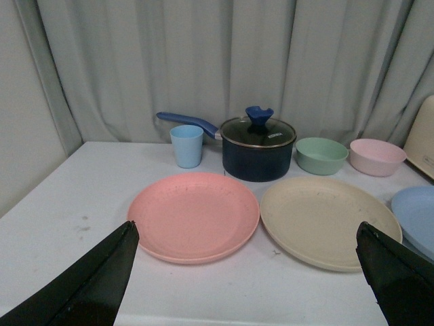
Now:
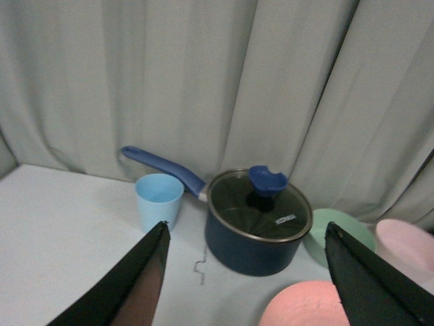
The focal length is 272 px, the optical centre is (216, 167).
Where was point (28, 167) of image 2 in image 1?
[91, 143]
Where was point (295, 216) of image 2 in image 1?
[282, 133]
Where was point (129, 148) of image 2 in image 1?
[161, 113]
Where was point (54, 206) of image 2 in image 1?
[115, 161]
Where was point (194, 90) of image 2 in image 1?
[201, 61]
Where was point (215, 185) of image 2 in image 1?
[225, 126]
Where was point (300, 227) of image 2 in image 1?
[287, 139]
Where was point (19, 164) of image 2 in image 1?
[84, 141]
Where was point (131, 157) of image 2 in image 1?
[163, 117]
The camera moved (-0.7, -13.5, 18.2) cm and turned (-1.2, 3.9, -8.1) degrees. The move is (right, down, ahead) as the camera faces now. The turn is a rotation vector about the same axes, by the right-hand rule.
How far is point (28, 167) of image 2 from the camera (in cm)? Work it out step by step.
In image 1: (91, 143)
Lens distortion: small
Without the rotation = (91, 143) rotated by (1.2, -3.9, 8.1) degrees = (73, 117)
Shift in y = 117 − 167 = -50 px
Pixels from centre = 117 − 167 = -50 px
Depth = (focal length × move down − pixels from centre × move ahead) / shift = (272 × (-13.5) − (-50) × 18.2) / (-50) = (-3672 − (-910)) / (-50) = -2762 / (-50) = 55.2 cm
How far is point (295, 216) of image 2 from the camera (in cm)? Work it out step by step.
In image 1: (282, 133)
Lens distortion: small
Without the rotation = (282, 133) rotated by (1.2, -3.9, 8.1) degrees = (267, 136)
Shift in y = 136 − 216 = -80 px
Pixels from centre = 136 − 167 = -31 px
Depth = (focal length × move down − pixels from centre × move ahead) / shift = (272 × (-13.5) − (-31) × 18.2) / (-80) = (-3672 − (-564.2)) / (-80) = -3107.8 / (-80) = 38.8 cm
